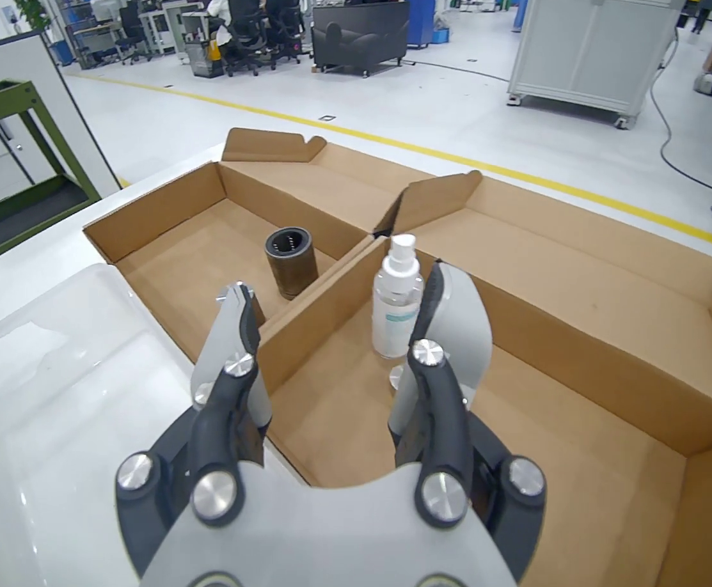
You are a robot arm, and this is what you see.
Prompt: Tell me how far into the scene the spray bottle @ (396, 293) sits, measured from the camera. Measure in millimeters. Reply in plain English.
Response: The camera is 236 mm from the spray bottle @ (396, 293).

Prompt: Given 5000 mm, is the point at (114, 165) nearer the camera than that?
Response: yep

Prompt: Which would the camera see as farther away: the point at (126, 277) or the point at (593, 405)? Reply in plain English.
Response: I think the point at (126, 277).

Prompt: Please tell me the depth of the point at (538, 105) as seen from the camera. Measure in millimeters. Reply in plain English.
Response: Close to 2579 mm.

